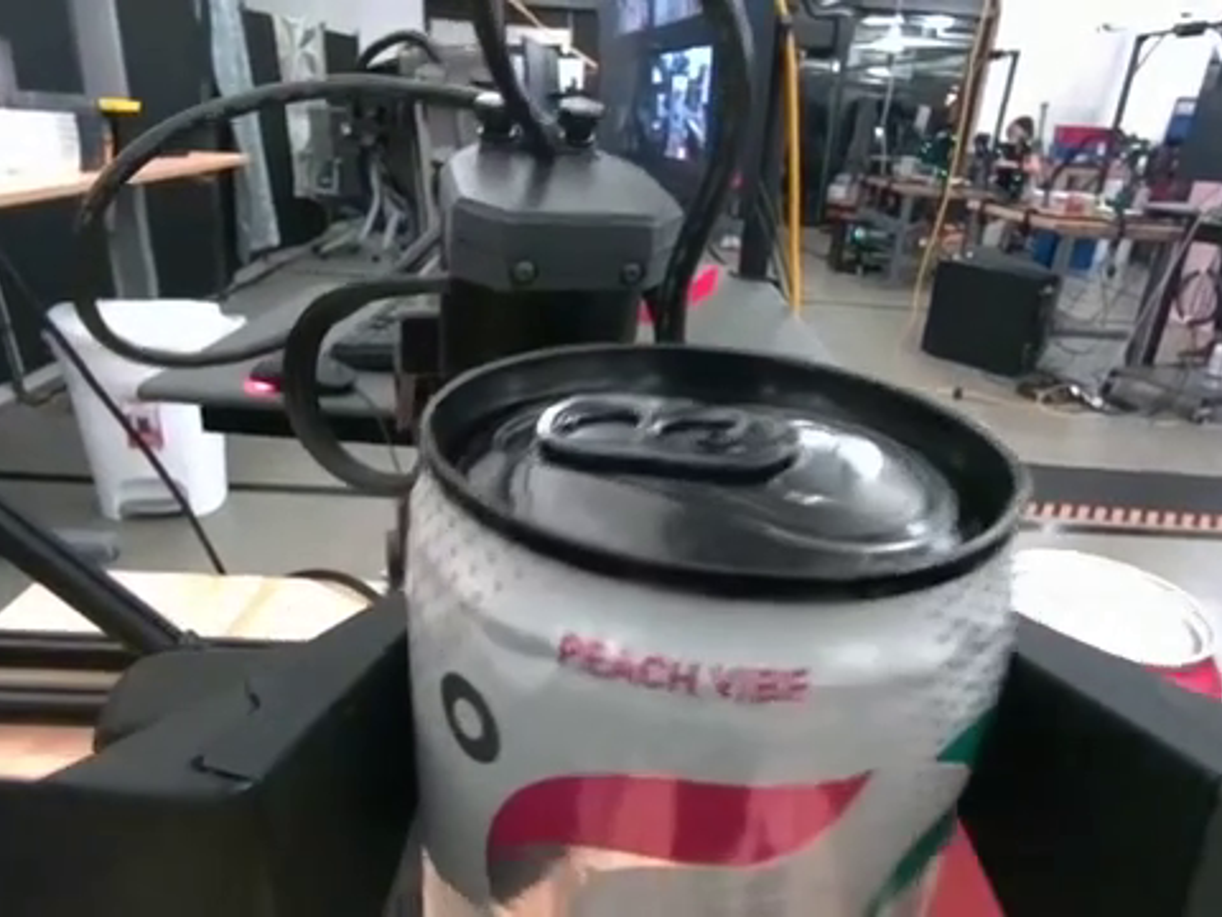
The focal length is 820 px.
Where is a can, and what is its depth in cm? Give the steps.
Pixel: (716, 520)
Endpoints: (411, 631), (1009, 631)
Apparent size = 1009 - 411 = 598 px
Real size ≈ 5.4 cm
Depth = focal length * real size / apparent size = 820 * 5.4 / 598 = 7.4 cm
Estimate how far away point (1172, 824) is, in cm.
6.1
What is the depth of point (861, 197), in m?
5.044
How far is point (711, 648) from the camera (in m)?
0.062
